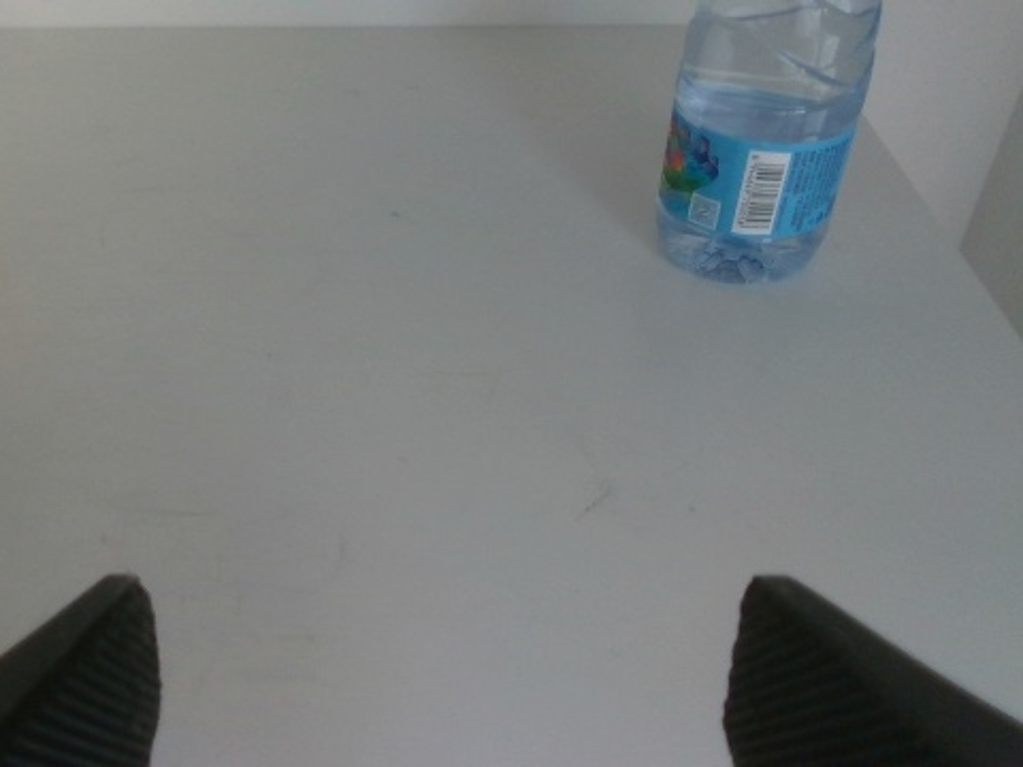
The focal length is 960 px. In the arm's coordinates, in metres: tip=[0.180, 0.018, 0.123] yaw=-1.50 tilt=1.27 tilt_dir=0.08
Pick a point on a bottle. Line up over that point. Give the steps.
Bottle: at (776, 62)
Spot straight below the gripper: below the picture
Gap right in the picture ≈ 0.116 m
Gap up in the picture ≈ 0.240 m
Picture right, in the arm's axes = (cos(yaw), sin(yaw)) = (cos(-1.50), sin(-1.50)) = (0.071, -0.997)
Picture up, in the arm's axes = (-sin(yaw), cos(yaw)) = (0.997, 0.071)
Move = gap right × picture right + gap up × picture up = 0.116 × (0.071, -0.997) + 0.240 × (0.997, 0.071) = (0.248, -0.099) m
Goal = tip + move = (0.180, 0.018) + (0.248, -0.099) = (0.428, -0.081) m
Distance to move = √(0.248² + (-0.099)²) = 0.267 m
Lined up before the move (within 0.02 m)? 0.267 ≥ 0.02, so no
